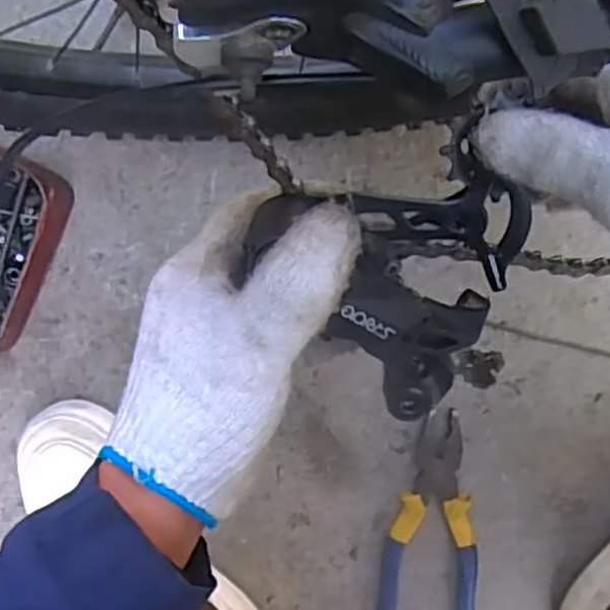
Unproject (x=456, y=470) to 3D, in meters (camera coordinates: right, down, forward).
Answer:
(0.122, 0.134, 0.579)

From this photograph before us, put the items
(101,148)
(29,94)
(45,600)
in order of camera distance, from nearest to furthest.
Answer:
(45,600), (29,94), (101,148)

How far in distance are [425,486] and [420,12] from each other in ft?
1.536

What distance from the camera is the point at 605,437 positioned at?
0.580 meters

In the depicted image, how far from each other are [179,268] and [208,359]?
0.050 m

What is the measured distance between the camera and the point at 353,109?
0.518 metres

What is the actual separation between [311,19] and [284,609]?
52.2 centimetres

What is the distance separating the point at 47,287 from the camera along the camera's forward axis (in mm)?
567

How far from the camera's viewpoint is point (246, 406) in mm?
266

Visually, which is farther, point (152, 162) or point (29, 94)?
point (152, 162)

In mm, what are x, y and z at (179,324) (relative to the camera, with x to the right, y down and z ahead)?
(-50, 8, 282)

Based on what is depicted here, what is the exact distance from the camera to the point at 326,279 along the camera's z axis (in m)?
0.254

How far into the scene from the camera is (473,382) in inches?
22.71

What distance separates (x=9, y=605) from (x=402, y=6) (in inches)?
9.50

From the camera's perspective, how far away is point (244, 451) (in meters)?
0.272

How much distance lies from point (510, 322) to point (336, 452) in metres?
0.175

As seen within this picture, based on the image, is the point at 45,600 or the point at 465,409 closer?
the point at 45,600

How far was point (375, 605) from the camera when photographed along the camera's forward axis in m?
0.600

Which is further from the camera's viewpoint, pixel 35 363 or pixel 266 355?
pixel 35 363

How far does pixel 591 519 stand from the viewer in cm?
58.5

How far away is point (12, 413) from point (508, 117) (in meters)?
0.467

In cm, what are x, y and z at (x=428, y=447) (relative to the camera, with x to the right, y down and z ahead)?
(9.9, 11.4, 57.5)

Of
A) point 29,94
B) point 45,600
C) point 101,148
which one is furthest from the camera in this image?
point 101,148
